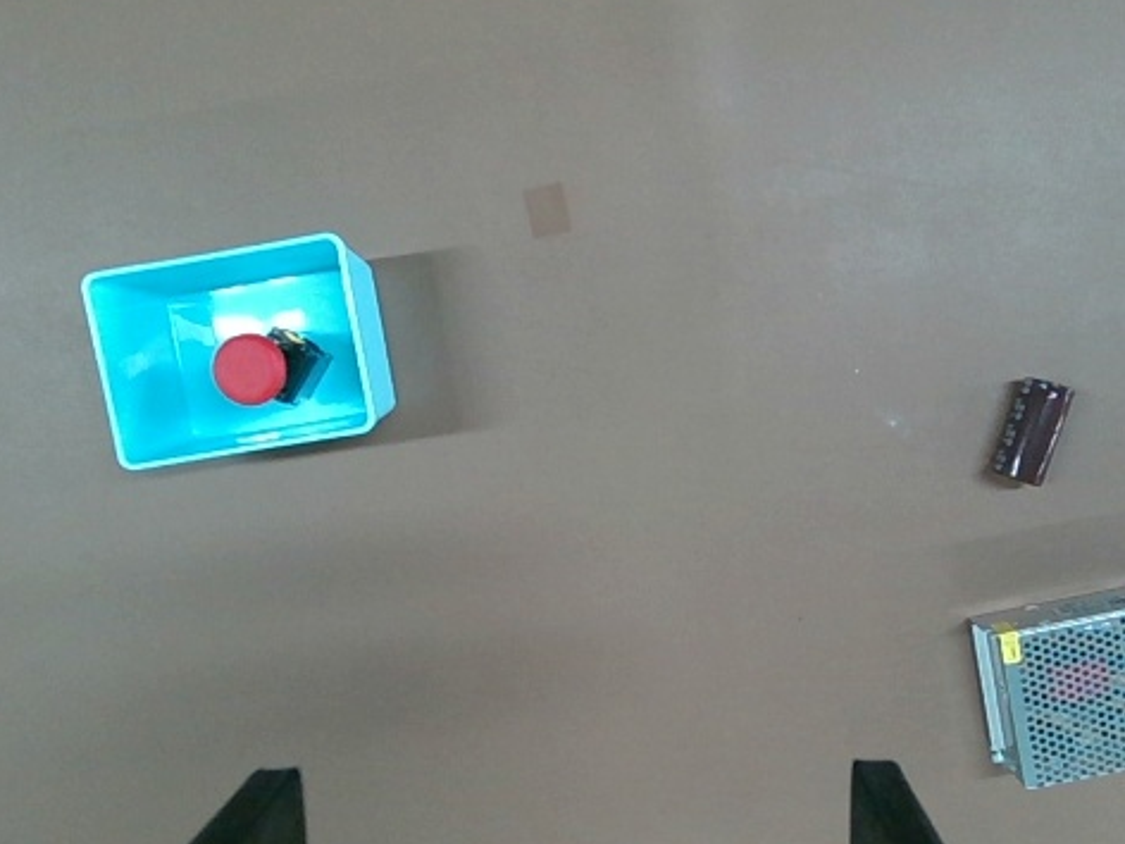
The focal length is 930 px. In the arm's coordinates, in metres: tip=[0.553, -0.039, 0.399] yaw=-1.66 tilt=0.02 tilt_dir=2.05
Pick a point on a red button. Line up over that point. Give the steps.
Red button: at (249, 365)
Spot straight below the gripper: (639, 471)
Offset right in the picture ~ -0.202 m
Offset up in the picture ~ 0.071 m
Picture right, in the arm's axes = (cos(yaw), sin(yaw)) = (cos(-1.66), sin(-1.66)) = (-0.089, -0.996)
Picture up, in the arm's axes = (-sin(yaw), cos(yaw)) = (0.996, -0.089)
Move = offset right * picture right + offset up * picture up = -0.202 * (-0.089, -0.996) + 0.071 * (0.996, -0.089) = (0.089, 0.195) m
New position = tip + move = (0.553, -0.039) + (0.089, 0.195) = (0.642, 0.156) m
Distance to move = sqrt(0.089**2 + 0.195**2) = 0.214 m
Lined up before the move (within 0.02 m)? 0.214 >= 0.02, so no
